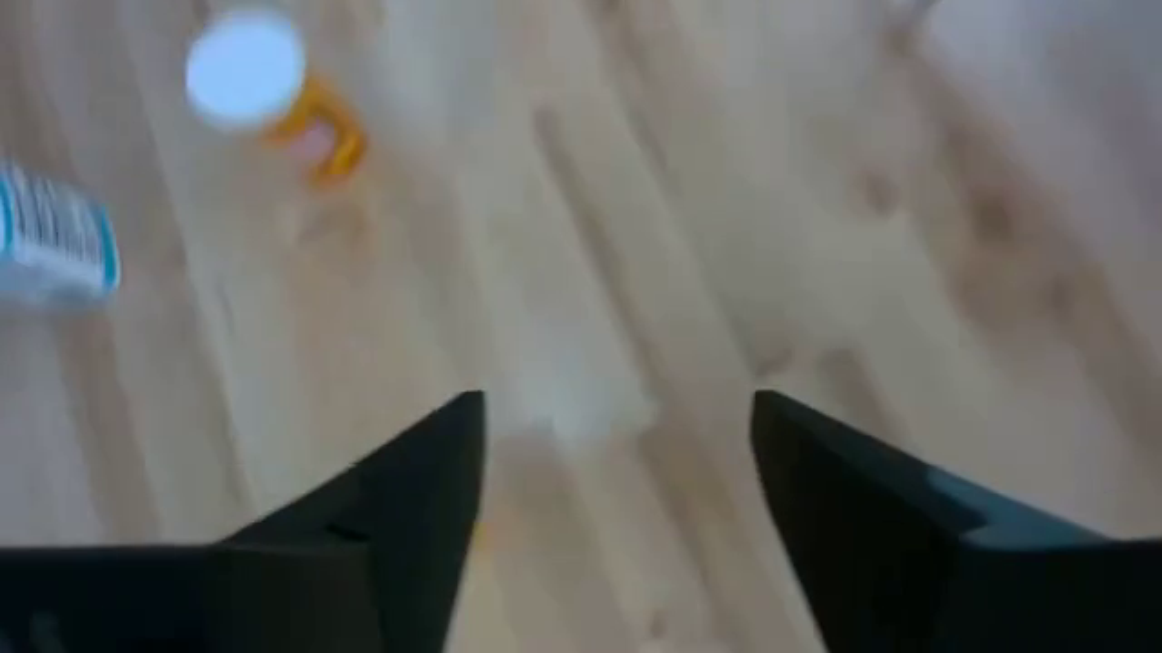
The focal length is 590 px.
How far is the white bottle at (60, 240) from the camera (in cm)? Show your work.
Actual size ≈ 5.7 cm
Endpoints: (60, 184), (60, 307)
Size in pixels = 307 - 184 = 123 px
Distance = focal length · actual size / size in pixels = 590 · 5.7 / 123 = 27.3 cm
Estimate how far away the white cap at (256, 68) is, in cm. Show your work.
Actual size ≈ 4.6 cm
Endpoints: (187, 68), (305, 68)
Size in pixels = 305 - 187 = 118 px
Distance = focal length · actual size / size in pixels = 590 · 4.6 / 118 = 23.0 cm
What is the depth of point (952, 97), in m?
0.26
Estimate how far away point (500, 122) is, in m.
0.28
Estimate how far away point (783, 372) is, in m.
0.24
